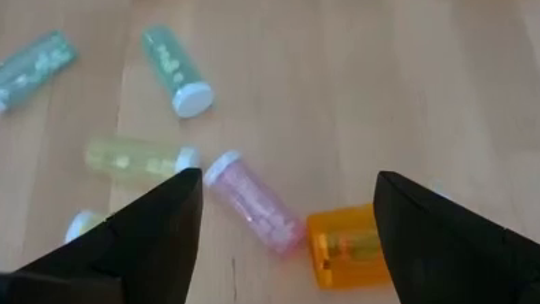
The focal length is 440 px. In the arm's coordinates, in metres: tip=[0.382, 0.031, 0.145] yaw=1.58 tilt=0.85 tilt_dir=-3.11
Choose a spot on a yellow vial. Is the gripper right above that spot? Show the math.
Yellow vial: pixel (133, 158)
Where the gripper would land: (276, 282)
Offset right in the picture ≈ -0.081 m
Offset up in the picture ≈ 0.065 m
Picture right, in the arm's axes = (cos(yaw), sin(yaw)) = (cos(1.58), sin(1.58)) = (-0.009, 1.000)
Picture up, in the arm's axes = (-sin(yaw), cos(yaw)) = (-1.000, -0.009)
Move = offset right × picture right + offset up × picture up = -0.081 × (-0.009, 1.000) + 0.065 × (-1.000, -0.009) = (-0.064, -0.082) m
Target = tip + move = (0.382, 0.031) + (-0.064, -0.082) = (0.318, -0.051) m
Distance to move = √((-0.064)² + (-0.082)²) = 0.104 m
Lined up (within 0.02 m)? 0.104 ≥ 0.02, so no
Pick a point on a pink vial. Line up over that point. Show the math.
Pink vial: pixel (256, 201)
Where the gripper would land: (276, 282)
Offset right in the picture ≈ -0.011 m
Offset up in the picture ≈ 0.039 m
Picture right, in the arm's axes = (cos(yaw), sin(yaw)) = (cos(1.58), sin(1.58)) = (-0.009, 1.000)
Picture up, in the arm's axes = (-sin(yaw), cos(yaw)) = (-1.000, -0.009)
Move = offset right × picture right + offset up × picture up = -0.011 × (-0.009, 1.000) + 0.039 × (-1.000, -0.009) = (-0.039, -0.011) m
Target = tip + move = (0.382, 0.031) + (-0.039, -0.011) = (0.343, 0.020) m
Distance to move = √((-0.039)² + (-0.011)²) = 0.041 m
Lined up to begin with (within 0.02 m)? 0.041 ≥ 0.02, so no
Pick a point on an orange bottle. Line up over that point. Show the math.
Orange bottle: pixel (343, 244)
Where the gripper would land: (276, 282)
Offset right in the picture ≈ 0.032 m
Offset up in the picture ≈ 0.014 m
Picture right, in the arm's axes = (cos(yaw), sin(yaw)) = (cos(1.58), sin(1.58)) = (-0.009, 1.000)
Picture up, in the arm's axes = (-sin(yaw), cos(yaw)) = (-1.000, -0.009)
Move = offset right × picture right + offset up × picture up = 0.032 × (-0.009, 1.000) + 0.014 × (-1.000, -0.009) = (-0.014, 0.032) m
Target = tip + move = (0.382, 0.031) + (-0.014, 0.032) = (0.368, 0.063) m
Distance to move = √((-0.014)² + 0.032²) = 0.035 m
Lined up to begin with (within 0.02 m)? 0.035 ≥ 0.02, so no
